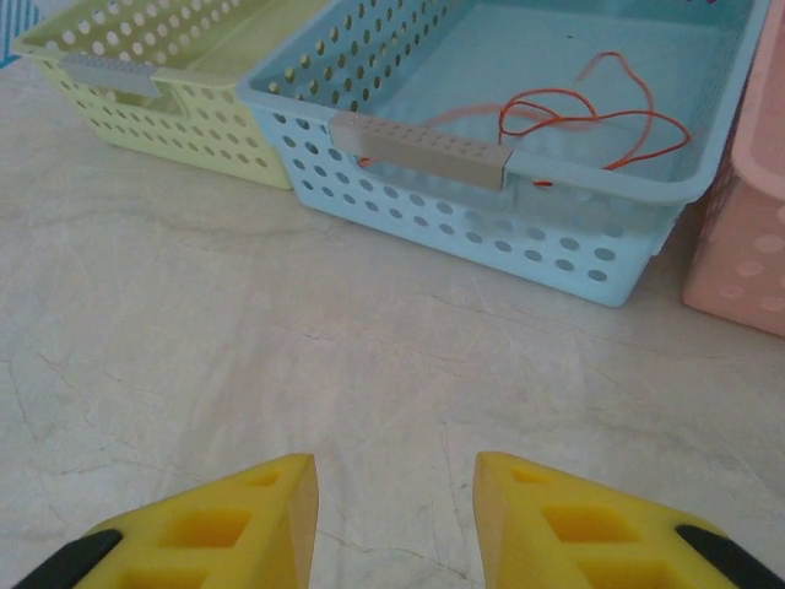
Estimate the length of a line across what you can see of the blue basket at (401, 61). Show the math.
Actual span ≈ 19.8 cm
Edge pixels: (280, 152), (721, 152)
Span in pixels = 721 - 280 = 441 px
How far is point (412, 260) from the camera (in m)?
0.263
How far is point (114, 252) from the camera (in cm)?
30.4
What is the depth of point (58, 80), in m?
0.330
